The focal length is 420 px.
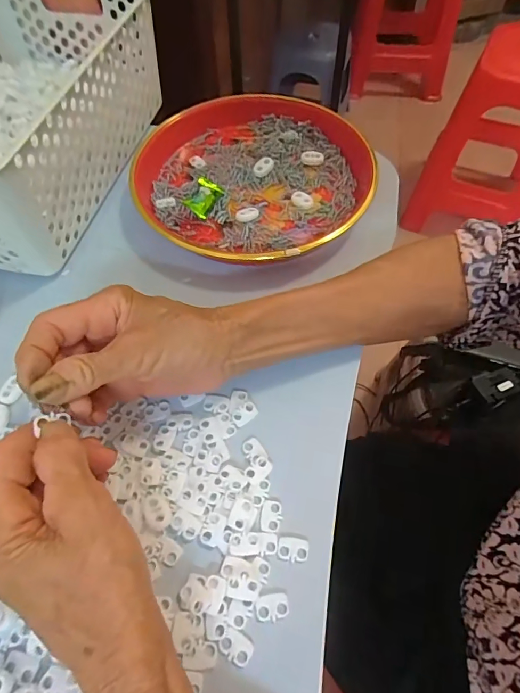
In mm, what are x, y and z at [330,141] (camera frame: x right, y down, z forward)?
(72, -211, 426)

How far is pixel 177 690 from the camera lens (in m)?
0.177

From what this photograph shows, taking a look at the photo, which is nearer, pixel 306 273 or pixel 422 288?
pixel 422 288

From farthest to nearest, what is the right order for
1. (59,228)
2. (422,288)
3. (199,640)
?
(59,228) > (422,288) > (199,640)

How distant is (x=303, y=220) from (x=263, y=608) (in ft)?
0.987

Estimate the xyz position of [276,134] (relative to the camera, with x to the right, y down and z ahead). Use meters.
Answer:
(0.017, -0.220, 0.431)

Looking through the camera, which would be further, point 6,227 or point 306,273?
point 306,273

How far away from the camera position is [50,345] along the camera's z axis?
23.1 centimetres

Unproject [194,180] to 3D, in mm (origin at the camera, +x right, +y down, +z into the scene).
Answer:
(-65, -164, 409)

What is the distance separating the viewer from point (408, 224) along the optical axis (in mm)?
1461

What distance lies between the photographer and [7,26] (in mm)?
459

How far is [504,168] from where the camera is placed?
158.9 cm

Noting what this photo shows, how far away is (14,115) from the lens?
0.401m

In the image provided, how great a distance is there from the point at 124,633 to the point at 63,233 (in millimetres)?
297

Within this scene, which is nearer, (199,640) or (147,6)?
(199,640)

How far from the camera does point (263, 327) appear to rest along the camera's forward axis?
266 millimetres

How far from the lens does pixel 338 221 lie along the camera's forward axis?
1.231 feet

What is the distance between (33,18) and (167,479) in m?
0.515

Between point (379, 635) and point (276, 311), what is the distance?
0.293m

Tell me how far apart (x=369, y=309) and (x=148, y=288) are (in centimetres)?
18.7

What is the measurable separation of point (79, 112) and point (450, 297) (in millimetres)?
318

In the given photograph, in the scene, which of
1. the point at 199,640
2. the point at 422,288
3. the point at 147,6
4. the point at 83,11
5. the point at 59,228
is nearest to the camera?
the point at 199,640

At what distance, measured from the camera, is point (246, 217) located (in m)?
0.374
